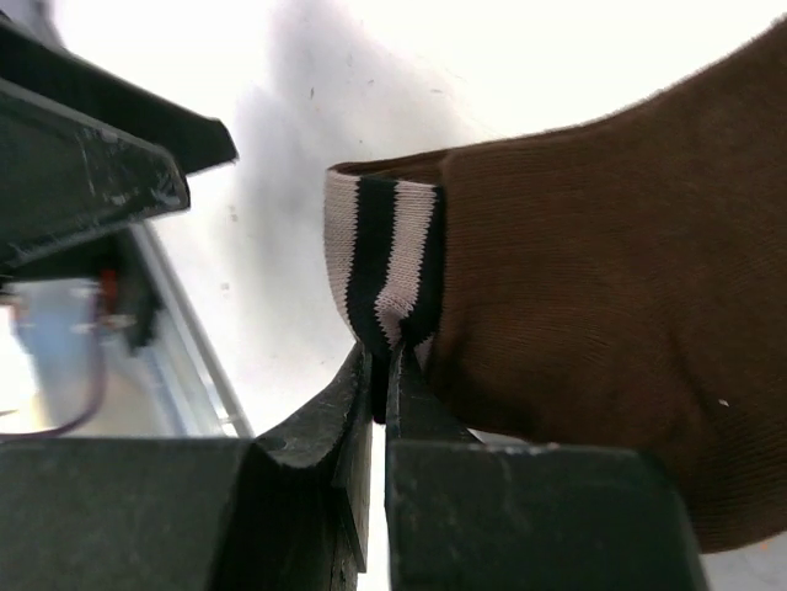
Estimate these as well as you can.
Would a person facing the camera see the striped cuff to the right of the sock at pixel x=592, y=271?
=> Yes
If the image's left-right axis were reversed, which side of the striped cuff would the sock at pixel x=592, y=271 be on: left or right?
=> Left
